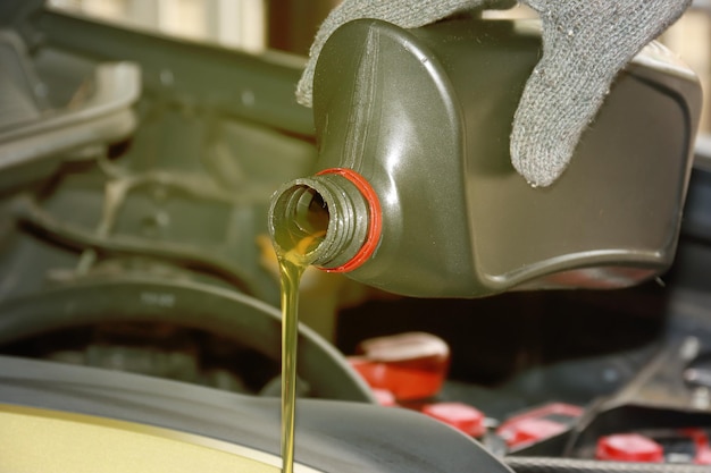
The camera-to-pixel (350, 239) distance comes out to 57 cm.
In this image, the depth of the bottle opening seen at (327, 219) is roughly 59 cm.
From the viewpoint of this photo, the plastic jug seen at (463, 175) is 60 cm away.
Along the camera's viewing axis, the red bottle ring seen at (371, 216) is 58 cm out.
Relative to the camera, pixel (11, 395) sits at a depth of 64 cm.
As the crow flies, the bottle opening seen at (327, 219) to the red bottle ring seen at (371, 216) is 2 cm.
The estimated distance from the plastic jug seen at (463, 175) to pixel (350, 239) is 6 cm.
